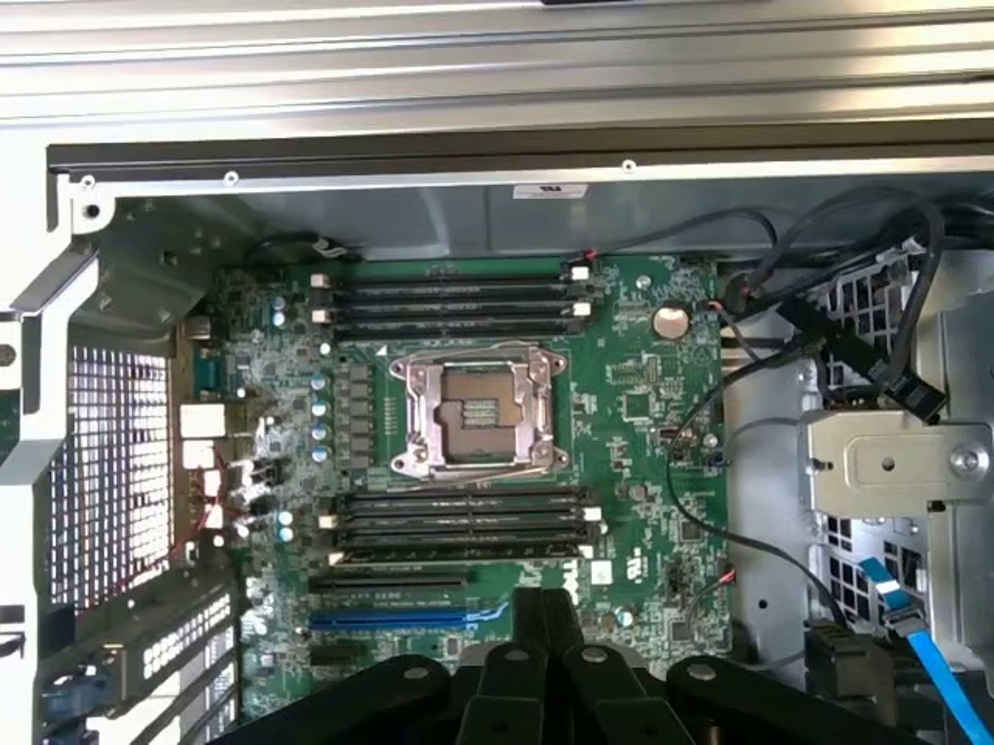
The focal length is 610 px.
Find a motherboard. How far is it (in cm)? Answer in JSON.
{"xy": [446, 441], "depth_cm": 35.3}
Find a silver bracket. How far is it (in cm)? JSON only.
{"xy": [872, 464], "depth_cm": 27.3}
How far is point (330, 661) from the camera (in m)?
0.349
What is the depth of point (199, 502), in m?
0.340
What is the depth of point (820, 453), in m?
0.274
